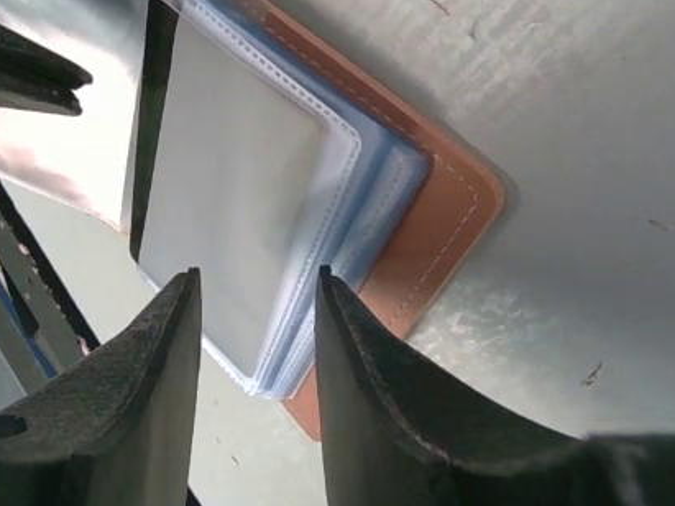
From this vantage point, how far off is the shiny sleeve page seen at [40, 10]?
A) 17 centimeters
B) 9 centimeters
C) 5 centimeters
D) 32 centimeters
A
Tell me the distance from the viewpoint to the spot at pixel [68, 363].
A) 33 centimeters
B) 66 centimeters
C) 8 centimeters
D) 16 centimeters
A
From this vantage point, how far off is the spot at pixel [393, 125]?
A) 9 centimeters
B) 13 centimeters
B
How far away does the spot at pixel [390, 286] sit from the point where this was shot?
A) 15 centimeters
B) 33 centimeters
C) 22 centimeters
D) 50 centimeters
A
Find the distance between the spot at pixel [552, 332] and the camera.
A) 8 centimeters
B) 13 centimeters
B
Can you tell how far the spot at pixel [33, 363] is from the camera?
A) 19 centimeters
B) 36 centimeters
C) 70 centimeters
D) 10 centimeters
B
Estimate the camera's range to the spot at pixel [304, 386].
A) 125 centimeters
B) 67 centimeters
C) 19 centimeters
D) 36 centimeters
C
